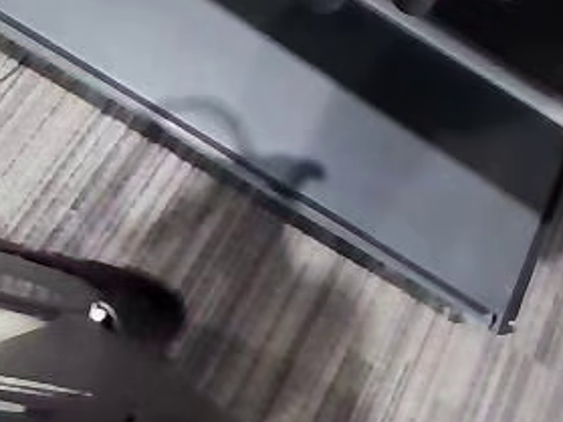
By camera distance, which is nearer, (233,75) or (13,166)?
(233,75)

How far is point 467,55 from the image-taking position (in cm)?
54.7

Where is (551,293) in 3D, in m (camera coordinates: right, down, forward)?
(0.315, 0.099, 0.686)

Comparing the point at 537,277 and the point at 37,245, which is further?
the point at 537,277

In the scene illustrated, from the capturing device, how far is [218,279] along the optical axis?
622mm

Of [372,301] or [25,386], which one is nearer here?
[25,386]

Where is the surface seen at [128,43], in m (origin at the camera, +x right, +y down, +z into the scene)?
(-0.119, -0.134, 0.502)

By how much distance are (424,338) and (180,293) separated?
10.00 inches

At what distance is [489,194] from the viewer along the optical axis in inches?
21.00

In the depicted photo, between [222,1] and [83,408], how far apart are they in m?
0.40

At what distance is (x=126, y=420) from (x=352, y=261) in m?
0.48

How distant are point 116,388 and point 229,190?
433 mm

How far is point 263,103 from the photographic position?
511 millimetres

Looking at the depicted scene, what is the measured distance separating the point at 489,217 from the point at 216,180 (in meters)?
0.27

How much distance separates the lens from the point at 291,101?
1.688 ft

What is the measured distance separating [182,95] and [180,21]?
6.3 cm

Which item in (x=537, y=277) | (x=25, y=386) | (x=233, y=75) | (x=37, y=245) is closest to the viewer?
(x=25, y=386)

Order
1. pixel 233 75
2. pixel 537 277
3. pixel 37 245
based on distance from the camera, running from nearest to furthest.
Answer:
pixel 233 75 < pixel 37 245 < pixel 537 277

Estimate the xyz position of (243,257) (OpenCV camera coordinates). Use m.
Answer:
(-0.035, 0.044, 0.629)

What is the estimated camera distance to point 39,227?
1.984ft

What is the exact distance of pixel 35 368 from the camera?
220 millimetres

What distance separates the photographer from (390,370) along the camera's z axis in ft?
2.10

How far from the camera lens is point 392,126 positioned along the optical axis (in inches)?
20.72
